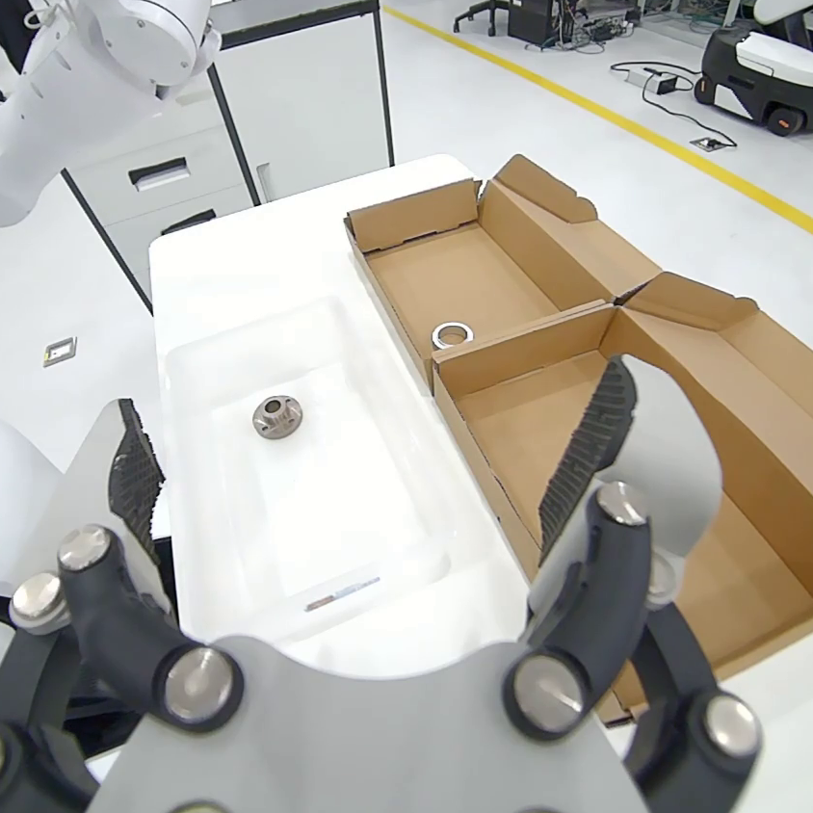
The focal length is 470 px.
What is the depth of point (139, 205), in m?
1.060
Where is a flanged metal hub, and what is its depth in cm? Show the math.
Location: (277, 418)
Opposite edges: (253, 425), (301, 409)
Size in pixels = √((301 - 253)² + (425 - 409)²) = 51 px
Actual size ≈ 5.4 cm
Depth = focal length × actual size / size in pixels = 470 × 5.4 / 51 = 49.8 cm
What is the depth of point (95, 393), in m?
1.514
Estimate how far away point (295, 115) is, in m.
1.043
